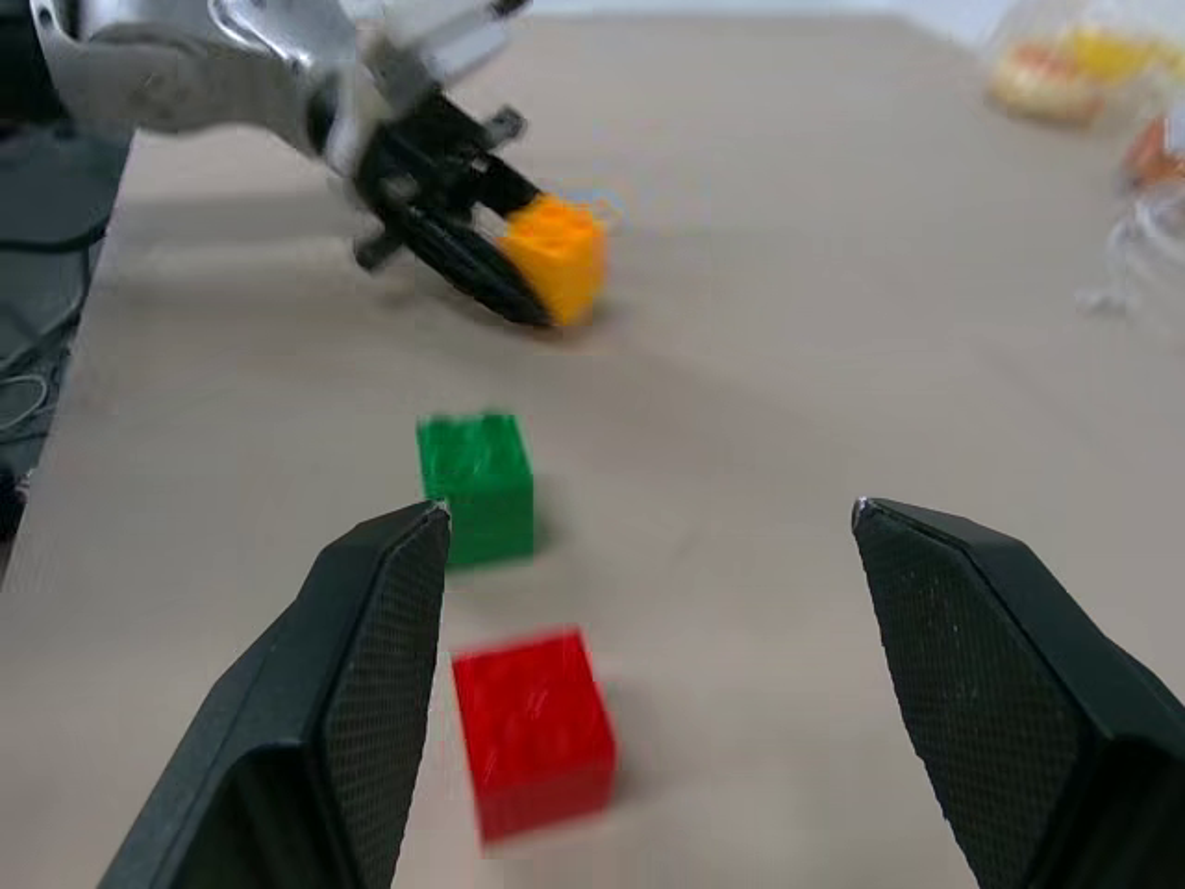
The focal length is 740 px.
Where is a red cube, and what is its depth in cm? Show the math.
Pixel: (541, 749)
Opposite edges: (514, 645), (555, 821)
Apparent span = √((555 − 514)² + (821 − 645)²) = 181 px
Real span ≈ 4.1 cm
Depth = focal length × real span ÷ apparent span = 740 × 4.1 ÷ 181 = 16.8 cm
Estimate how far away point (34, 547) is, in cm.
22.6
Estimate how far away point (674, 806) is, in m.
0.17
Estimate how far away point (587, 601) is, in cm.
22.0
